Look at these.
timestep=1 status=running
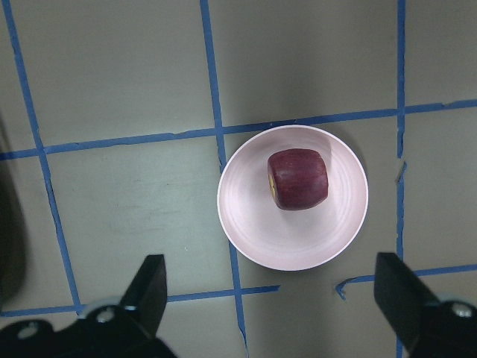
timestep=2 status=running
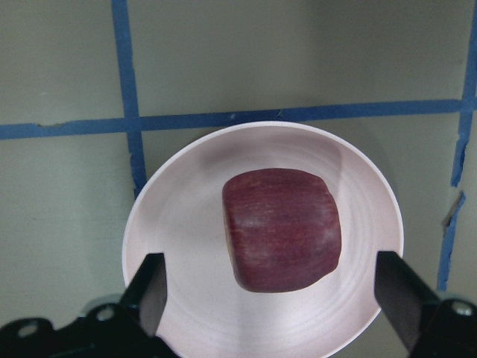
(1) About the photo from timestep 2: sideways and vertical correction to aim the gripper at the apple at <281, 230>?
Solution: The planar move that aligns the end effector with the apple at <281, 230> is 0.7 cm to the right and 0.6 cm up.
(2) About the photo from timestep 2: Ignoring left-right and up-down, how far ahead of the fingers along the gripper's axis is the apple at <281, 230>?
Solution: The apple at <281, 230> lies ahead of the gripper tips, along the gripper axis, by 2.7 cm.
